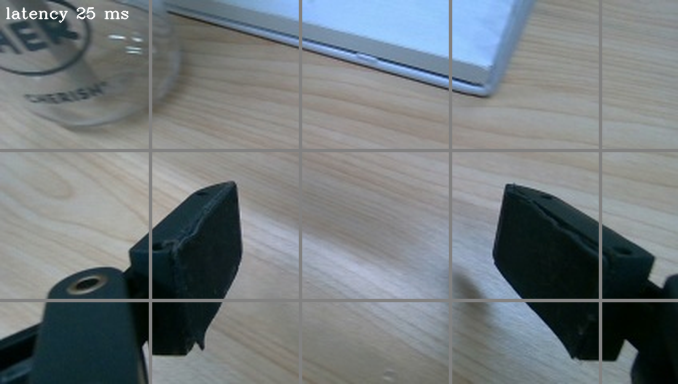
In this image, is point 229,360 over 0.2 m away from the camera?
nope
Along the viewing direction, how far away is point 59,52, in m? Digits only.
0.116
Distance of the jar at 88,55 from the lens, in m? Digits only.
0.121
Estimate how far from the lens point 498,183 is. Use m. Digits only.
0.131
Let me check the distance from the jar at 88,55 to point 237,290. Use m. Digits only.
0.097
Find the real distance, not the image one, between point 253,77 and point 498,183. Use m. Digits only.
0.120
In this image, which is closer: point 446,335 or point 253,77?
point 446,335
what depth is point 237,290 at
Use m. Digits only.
0.113
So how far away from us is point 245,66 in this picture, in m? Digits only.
0.173
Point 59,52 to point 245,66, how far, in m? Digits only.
0.076
